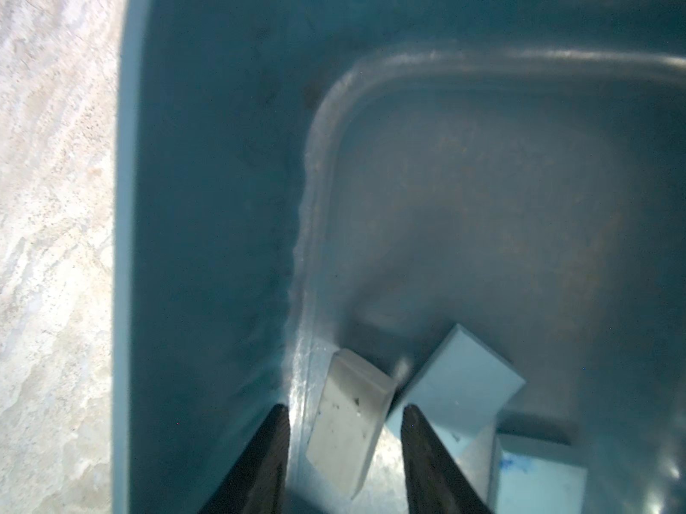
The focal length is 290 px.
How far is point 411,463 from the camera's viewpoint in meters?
0.083

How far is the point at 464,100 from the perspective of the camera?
0.308 feet

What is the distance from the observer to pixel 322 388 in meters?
0.119

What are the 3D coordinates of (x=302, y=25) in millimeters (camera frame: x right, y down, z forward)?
(-11, -59, 78)

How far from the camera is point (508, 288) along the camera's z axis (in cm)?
9.8

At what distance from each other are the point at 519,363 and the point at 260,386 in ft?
0.314

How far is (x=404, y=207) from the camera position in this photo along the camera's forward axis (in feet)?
0.340

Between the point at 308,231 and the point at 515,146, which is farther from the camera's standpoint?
the point at 308,231

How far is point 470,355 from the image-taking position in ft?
0.311

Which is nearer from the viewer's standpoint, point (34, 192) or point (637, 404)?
point (637, 404)

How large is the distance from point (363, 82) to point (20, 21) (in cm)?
18.7

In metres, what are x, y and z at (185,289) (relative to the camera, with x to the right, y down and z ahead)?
(-0.040, 0.008, 0.075)

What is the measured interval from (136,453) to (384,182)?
0.329 feet

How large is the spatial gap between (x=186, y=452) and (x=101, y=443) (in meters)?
0.136

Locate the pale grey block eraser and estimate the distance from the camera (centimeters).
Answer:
(351, 418), 10.7 centimeters

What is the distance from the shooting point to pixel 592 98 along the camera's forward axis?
85 millimetres

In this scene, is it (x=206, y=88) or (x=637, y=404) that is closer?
(x=206, y=88)

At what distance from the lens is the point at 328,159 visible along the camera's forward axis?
0.108 meters
